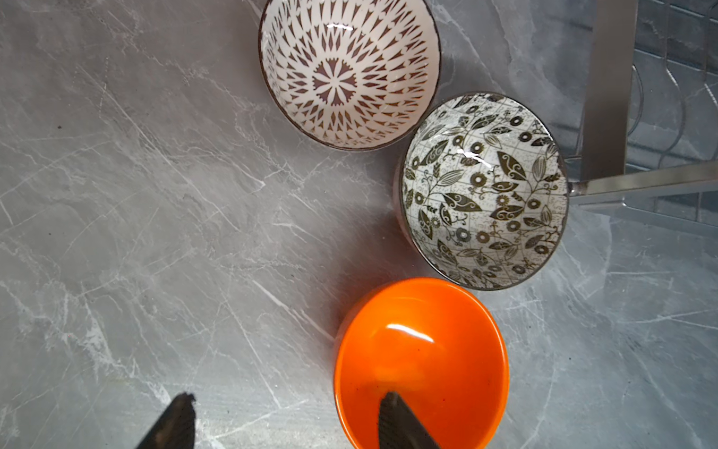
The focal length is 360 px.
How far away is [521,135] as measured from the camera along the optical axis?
26.6cm

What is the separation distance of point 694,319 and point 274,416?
0.37m

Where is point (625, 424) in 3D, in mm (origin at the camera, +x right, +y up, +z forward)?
(214, -154, 353)

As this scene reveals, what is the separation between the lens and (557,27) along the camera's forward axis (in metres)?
0.34

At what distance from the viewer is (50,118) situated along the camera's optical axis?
20.2 centimetres

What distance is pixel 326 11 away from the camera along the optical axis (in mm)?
240

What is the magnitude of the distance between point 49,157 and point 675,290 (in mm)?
511

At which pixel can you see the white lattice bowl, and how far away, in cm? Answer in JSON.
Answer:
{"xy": [347, 52], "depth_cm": 25.7}

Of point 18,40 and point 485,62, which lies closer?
point 18,40

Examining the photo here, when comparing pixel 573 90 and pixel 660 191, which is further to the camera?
pixel 573 90

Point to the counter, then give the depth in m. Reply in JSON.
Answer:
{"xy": [11, 175], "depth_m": 0.194}

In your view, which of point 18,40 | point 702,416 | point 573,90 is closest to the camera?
point 18,40

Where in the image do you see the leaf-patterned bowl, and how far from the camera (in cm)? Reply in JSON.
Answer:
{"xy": [483, 191], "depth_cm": 29.3}

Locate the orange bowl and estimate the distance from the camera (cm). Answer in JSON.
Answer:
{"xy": [426, 339], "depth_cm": 26.5}

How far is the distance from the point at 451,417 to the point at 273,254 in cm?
15.4

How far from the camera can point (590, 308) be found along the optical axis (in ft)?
1.13

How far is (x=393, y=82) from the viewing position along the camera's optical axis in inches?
10.08

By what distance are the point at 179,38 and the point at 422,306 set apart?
241 mm

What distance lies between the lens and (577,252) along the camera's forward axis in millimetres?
340

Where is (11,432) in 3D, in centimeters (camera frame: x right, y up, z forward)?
(-22.2, -12.6, 19.4)

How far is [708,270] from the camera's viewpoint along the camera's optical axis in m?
0.39
